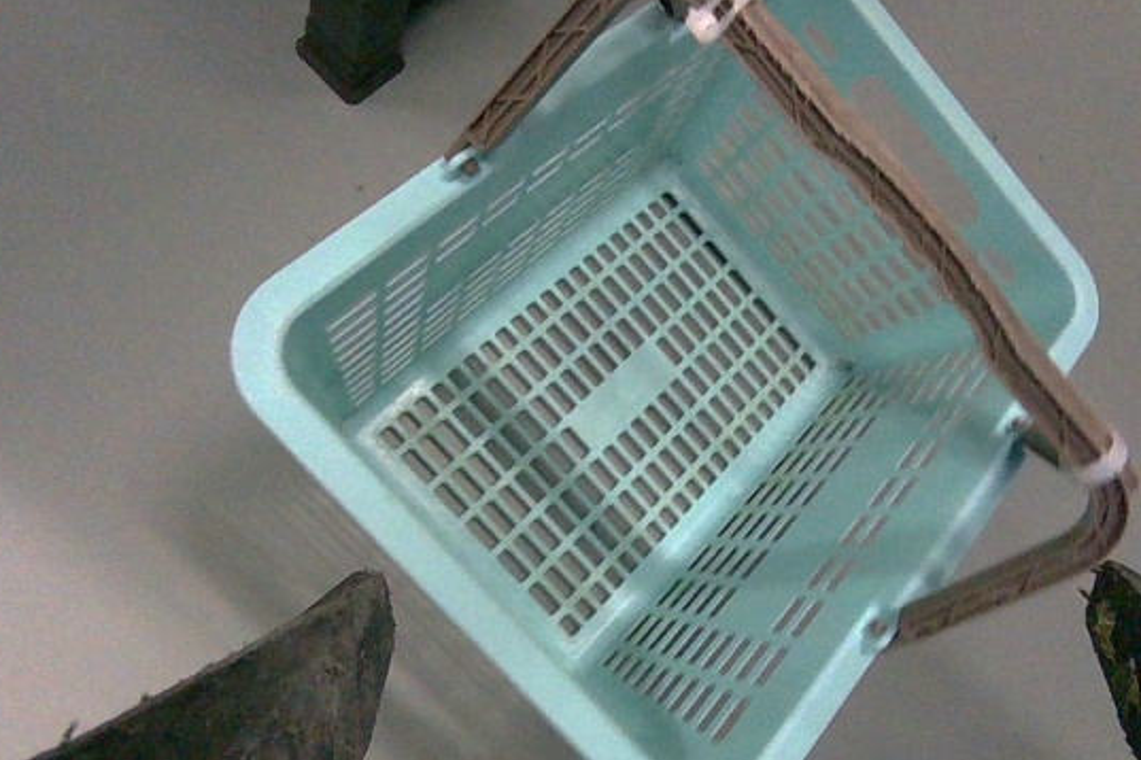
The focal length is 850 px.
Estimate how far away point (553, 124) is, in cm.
35.5
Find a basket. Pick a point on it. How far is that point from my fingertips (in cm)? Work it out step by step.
Where the fingertips would meet: at (733, 568), depth ≈ 10.2 cm
Basket: at (627, 372), depth ≈ 55.7 cm
Ahead = object depth − fingertip depth = 55.7 − 10.2 = 45.5 cm
Right of the fingertips ≈ -2.3 cm
Down from the fingertips ≈ -4.6 cm
Distance = √(ahead² + right² + down²) = √(45.5² + (-2.3)² + (-4.6)²) = 45.8 cm
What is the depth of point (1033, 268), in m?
0.48
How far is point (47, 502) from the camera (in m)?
0.42
